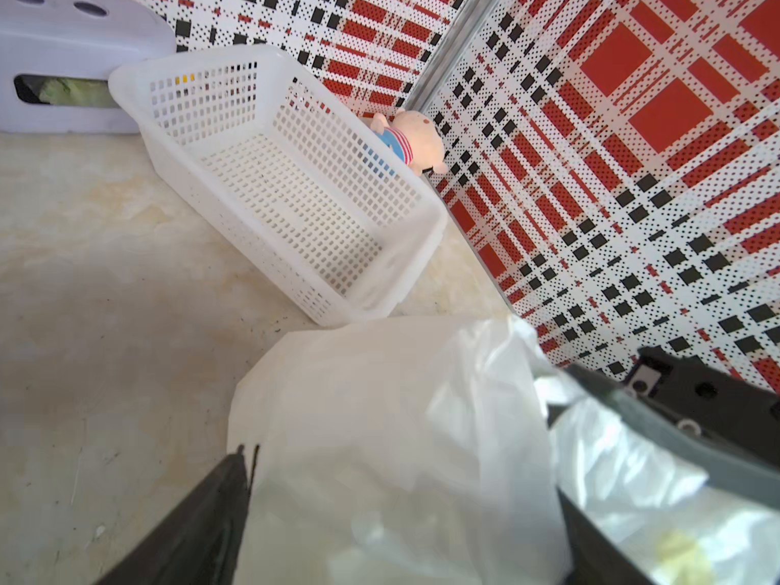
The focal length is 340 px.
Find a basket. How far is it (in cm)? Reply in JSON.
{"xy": [256, 145], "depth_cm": 52.1}
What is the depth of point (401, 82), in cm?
74.0
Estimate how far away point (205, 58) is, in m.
0.406
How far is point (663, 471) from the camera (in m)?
0.091
